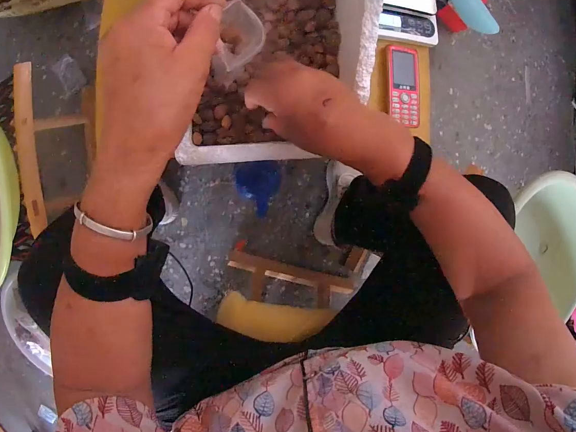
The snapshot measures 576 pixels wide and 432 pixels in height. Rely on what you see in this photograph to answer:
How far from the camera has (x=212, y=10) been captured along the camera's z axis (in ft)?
0.591

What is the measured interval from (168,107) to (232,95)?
0.208 m

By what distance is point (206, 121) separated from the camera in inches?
13.72

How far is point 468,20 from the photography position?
0.574 meters

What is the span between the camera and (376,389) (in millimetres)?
241

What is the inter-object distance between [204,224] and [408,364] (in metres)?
0.582

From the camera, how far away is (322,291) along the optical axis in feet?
2.567

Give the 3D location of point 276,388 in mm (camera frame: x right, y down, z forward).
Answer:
(-10, 172, 279)

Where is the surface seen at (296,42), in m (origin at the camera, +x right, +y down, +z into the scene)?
(0.011, -0.210, 0.341)

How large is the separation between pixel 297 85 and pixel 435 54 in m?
0.681

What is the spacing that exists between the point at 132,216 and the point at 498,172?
1.056 m

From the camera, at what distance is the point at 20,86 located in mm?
321

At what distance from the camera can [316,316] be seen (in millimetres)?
489

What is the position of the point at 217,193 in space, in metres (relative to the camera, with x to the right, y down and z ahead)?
(-0.165, -0.053, 0.728)

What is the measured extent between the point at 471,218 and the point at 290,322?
313 mm

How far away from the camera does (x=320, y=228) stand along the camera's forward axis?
2.488ft

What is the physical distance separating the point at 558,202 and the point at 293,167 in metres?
0.628

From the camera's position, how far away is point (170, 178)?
26.44 inches
